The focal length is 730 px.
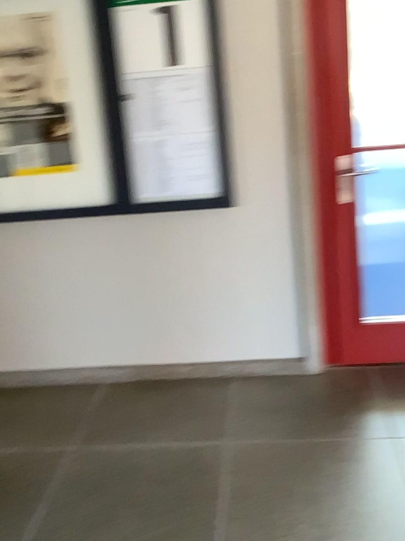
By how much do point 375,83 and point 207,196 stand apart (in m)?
0.96

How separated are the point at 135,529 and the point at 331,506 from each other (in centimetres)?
69

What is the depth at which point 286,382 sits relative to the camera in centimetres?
363

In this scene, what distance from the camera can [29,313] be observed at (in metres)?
3.83

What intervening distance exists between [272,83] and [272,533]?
194 cm

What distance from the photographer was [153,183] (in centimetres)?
357

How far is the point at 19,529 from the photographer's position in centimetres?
266

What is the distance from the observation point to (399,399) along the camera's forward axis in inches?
132

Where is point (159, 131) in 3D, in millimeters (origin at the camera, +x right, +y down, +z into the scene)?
(-206, -666, 3486)

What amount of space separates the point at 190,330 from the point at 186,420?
1.82ft

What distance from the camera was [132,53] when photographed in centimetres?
338

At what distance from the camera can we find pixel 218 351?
3779mm

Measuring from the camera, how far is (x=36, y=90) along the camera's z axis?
349 cm

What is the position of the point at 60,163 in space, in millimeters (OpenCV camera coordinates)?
(-701, -530, 3581)

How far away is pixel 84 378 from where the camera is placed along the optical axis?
3857 millimetres

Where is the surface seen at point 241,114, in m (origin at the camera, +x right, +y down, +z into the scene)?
(0.19, -0.74, 3.42)

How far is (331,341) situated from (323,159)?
92 centimetres
